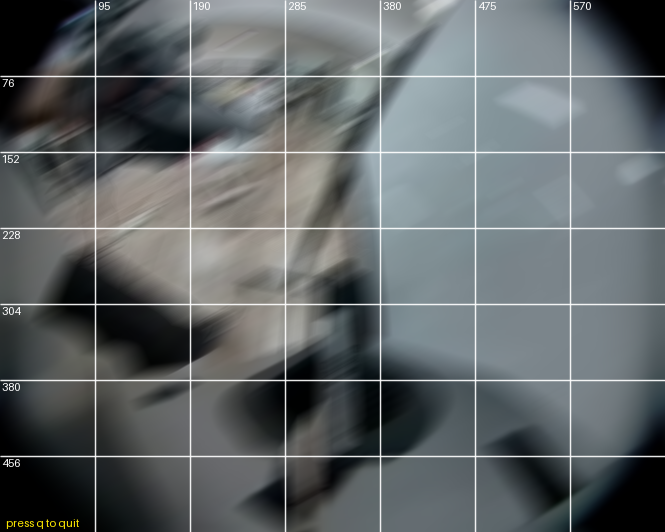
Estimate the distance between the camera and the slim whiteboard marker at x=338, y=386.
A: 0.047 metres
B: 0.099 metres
B
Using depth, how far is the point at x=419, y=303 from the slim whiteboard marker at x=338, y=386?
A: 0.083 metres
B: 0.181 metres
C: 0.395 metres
A
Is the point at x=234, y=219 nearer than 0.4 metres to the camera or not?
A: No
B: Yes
A
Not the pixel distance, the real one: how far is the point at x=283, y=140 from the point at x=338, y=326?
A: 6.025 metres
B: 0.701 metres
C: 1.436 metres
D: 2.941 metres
D
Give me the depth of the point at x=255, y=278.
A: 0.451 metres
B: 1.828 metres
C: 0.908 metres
C
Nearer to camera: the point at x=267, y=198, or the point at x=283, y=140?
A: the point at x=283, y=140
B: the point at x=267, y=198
B
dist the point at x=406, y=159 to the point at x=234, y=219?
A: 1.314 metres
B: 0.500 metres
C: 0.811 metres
A
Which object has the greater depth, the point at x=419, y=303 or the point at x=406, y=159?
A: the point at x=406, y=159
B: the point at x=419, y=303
A
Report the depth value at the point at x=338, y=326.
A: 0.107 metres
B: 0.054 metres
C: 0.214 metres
A
